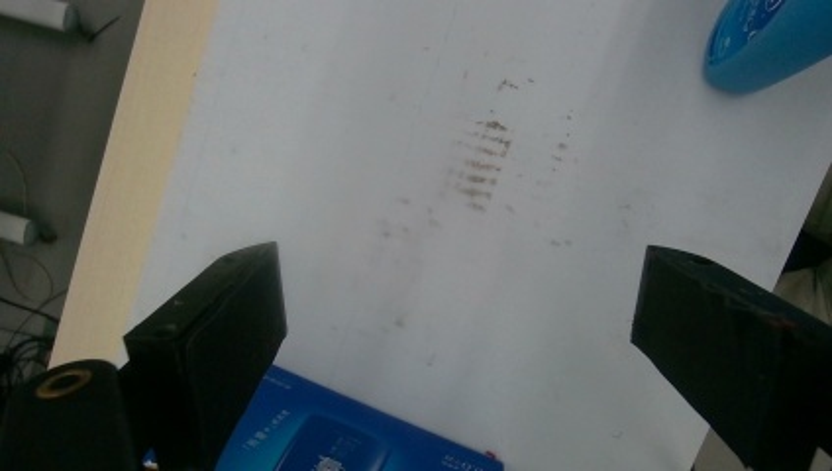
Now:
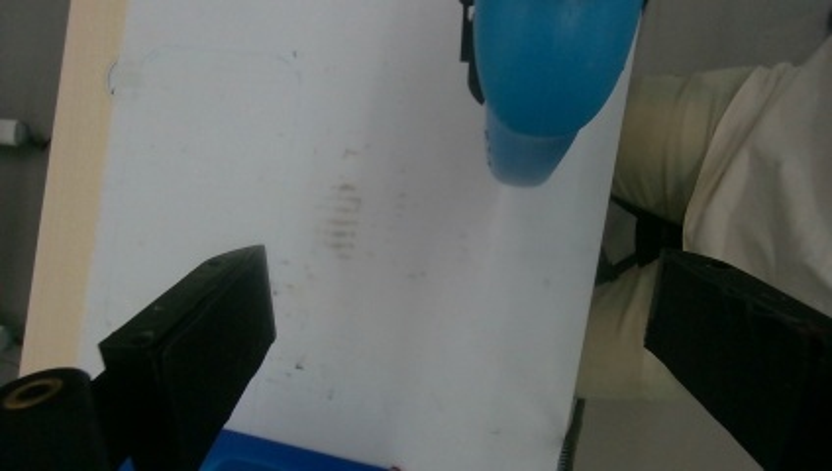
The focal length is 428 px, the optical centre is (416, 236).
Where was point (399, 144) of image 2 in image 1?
[571, 83]
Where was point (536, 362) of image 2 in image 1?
hidden
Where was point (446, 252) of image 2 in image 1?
[602, 222]
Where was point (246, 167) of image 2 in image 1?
[376, 81]
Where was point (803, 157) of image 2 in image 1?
out of view
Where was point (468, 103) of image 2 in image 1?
[667, 47]
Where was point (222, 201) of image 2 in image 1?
[341, 116]
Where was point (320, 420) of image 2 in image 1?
[414, 387]
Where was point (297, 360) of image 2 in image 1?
[398, 315]
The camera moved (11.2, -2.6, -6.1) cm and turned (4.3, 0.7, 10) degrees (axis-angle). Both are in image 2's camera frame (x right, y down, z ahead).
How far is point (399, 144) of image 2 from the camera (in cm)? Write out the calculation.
Match in image 1: (571, 83)
Lens distortion: small
Without the rotation = (571, 83) rotated by (-4.3, -0.7, -10) degrees = (536, 96)
Shift in x = 536 - 399 = 137 px
Pixels from centre = 536 - 416 = 120 px
Depth = (focal length * move right - pixels from centre * move ahead) / shift = (428 * 11.2 - 120 * (-6.1)) / 137 = (4793.6 - (-732)) / 137 = 5525.6 / 137 = 40.3 cm
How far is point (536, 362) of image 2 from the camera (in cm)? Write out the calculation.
Match in image 1: hidden, so can't triangulate
Depth ~ 38.8 cm
